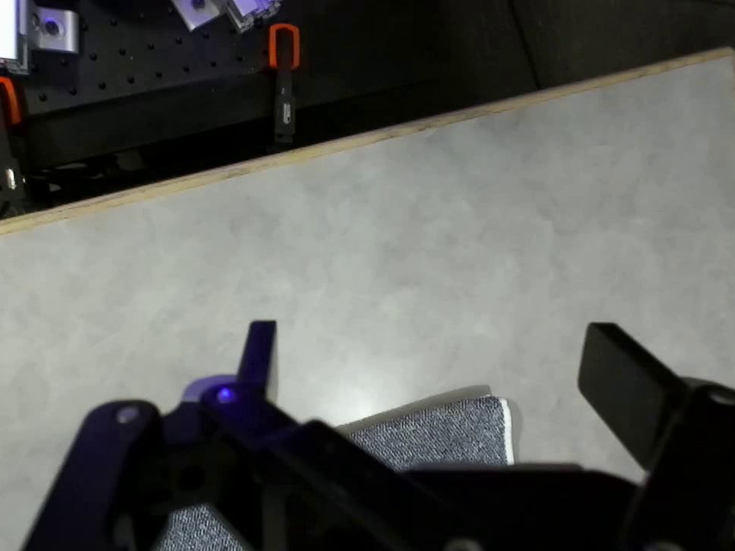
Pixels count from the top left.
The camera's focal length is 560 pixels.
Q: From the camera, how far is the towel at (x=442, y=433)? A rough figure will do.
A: 58 cm.
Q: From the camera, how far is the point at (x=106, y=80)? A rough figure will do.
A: 48 cm.
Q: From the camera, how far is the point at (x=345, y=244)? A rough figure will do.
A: 56 cm.
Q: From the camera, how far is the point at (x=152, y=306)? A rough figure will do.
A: 50 cm.
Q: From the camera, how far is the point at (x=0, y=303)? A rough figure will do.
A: 46 cm.
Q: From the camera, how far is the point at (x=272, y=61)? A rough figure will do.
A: 51 cm.
